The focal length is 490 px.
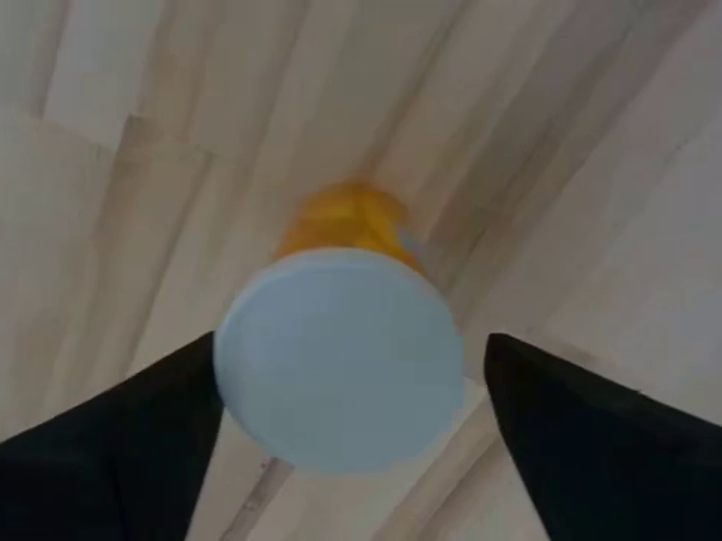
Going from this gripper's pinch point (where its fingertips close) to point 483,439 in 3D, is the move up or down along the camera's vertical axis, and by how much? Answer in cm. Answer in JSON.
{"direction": "down", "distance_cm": 3.8}

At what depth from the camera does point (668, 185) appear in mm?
136

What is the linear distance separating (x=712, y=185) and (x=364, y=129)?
3.69 inches

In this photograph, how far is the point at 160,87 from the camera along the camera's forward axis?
0.125 meters

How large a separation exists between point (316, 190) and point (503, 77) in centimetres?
5.6

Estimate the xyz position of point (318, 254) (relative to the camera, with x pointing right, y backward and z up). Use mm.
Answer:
(-7, -80, 3)

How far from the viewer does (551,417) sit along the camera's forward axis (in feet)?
0.282

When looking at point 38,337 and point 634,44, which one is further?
point 38,337

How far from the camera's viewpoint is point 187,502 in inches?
3.12

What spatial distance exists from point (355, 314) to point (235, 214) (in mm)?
72

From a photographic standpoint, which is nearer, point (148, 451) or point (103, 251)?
point (148, 451)

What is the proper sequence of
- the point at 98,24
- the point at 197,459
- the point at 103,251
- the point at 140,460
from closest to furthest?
the point at 140,460, the point at 197,459, the point at 98,24, the point at 103,251

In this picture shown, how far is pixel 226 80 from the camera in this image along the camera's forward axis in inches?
4.91

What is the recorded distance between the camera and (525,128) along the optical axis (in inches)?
5.12

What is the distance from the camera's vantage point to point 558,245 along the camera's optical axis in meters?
0.143

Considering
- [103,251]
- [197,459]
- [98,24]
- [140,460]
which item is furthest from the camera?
[103,251]

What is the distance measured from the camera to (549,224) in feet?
0.461

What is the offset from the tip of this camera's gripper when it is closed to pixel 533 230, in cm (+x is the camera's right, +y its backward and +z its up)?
(4.7, -3.1, 3.1)

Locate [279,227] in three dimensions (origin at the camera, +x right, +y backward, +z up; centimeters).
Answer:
(-2.4, -14.0, 1.2)

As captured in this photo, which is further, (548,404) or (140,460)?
(548,404)

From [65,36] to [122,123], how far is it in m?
0.025

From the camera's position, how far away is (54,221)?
0.139 m

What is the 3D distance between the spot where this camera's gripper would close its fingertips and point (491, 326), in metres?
0.058

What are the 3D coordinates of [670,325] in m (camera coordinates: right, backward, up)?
(0.093, -0.153, -0.017)

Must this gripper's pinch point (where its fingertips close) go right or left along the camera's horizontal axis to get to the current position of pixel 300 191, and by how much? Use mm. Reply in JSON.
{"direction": "left", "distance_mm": 18}

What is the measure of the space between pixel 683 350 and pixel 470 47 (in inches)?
4.44

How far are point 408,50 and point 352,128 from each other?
23 millimetres
